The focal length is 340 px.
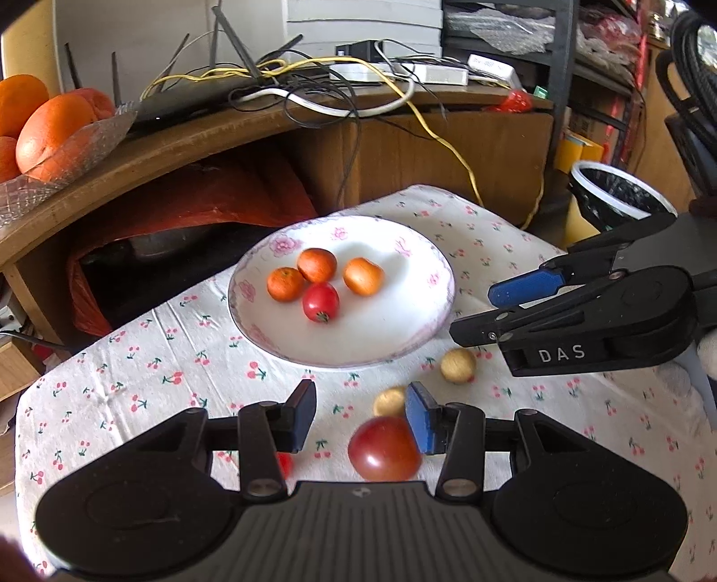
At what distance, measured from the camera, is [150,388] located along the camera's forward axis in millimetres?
215

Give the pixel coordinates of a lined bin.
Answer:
[618, 193]

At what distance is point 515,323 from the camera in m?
0.137

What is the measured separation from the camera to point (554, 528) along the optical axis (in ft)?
0.139

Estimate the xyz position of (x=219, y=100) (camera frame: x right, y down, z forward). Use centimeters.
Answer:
(-16.6, -24.8, 31.2)

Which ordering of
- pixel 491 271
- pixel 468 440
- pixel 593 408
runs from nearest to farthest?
pixel 468 440, pixel 593 408, pixel 491 271

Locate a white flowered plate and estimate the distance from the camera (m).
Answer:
(404, 331), 0.253 m

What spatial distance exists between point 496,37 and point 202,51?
1.926 feet

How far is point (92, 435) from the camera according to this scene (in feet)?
0.586

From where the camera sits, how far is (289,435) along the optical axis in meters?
0.098

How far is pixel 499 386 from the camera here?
0.733ft

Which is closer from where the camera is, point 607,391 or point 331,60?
point 607,391

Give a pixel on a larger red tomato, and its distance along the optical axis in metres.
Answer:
[384,448], 0.160 metres

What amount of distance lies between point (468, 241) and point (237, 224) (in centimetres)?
28.5

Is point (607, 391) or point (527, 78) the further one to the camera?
point (527, 78)

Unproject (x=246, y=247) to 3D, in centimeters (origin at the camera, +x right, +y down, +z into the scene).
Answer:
(-14.3, -7.8, 39.8)

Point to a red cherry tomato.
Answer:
[320,302]

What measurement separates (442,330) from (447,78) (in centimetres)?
46.0

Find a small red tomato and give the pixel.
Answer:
(285, 464)

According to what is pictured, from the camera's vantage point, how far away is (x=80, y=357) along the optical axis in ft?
0.739

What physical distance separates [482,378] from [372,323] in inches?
3.77

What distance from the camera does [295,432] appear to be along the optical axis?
0.100 meters
